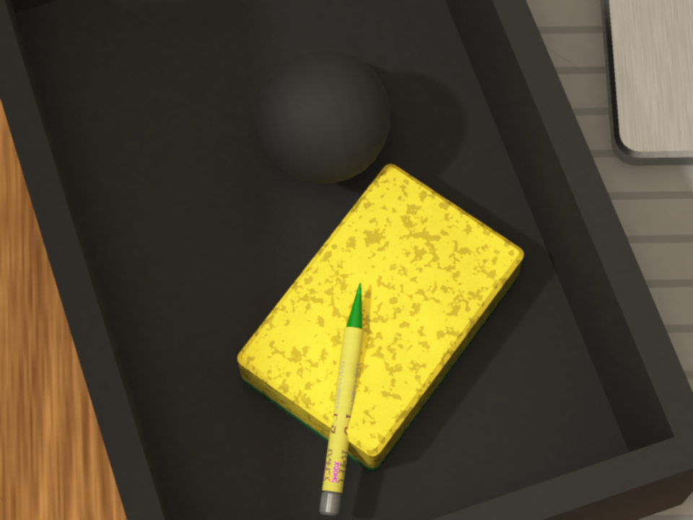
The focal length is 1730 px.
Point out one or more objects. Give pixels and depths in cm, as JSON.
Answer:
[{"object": "sponge", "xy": [406, 313], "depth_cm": 66.0}]

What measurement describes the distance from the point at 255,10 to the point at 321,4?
0.093 ft

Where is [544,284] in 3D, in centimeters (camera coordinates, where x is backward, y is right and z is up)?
(-69.6, 8.0, -1.0)

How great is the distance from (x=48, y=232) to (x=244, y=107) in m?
0.128

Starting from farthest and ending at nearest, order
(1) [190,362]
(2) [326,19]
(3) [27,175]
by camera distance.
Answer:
(2) [326,19] > (1) [190,362] > (3) [27,175]

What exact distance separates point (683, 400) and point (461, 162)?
15.8 cm

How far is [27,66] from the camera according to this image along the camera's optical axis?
0.683 meters

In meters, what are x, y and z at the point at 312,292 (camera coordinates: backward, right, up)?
(-0.663, -0.013, -0.013)

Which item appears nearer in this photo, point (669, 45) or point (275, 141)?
point (275, 141)

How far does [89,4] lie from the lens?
74.0cm

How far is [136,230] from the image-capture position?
27.71 inches

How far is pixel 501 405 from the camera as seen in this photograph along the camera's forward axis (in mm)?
678

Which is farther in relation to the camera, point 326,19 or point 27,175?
point 326,19

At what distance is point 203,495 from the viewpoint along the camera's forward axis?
2.186 feet

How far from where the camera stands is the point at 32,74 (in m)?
0.715

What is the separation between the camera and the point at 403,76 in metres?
0.728

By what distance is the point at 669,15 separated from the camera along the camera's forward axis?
2.385ft

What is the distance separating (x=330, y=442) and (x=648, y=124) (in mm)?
191
